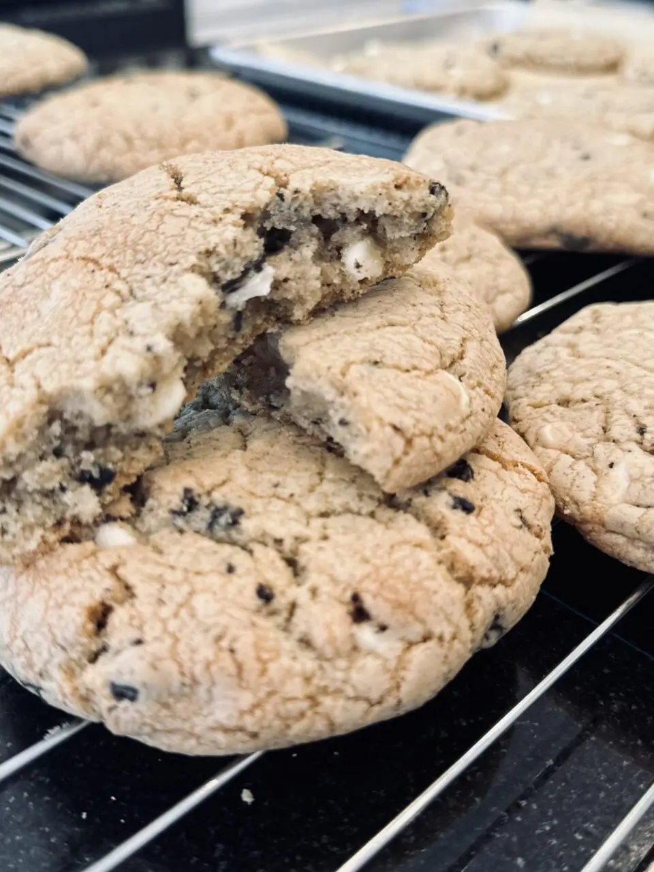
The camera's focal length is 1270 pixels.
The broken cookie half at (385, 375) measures 0.044 m across.
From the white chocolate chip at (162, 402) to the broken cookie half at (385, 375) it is 0.035 m.
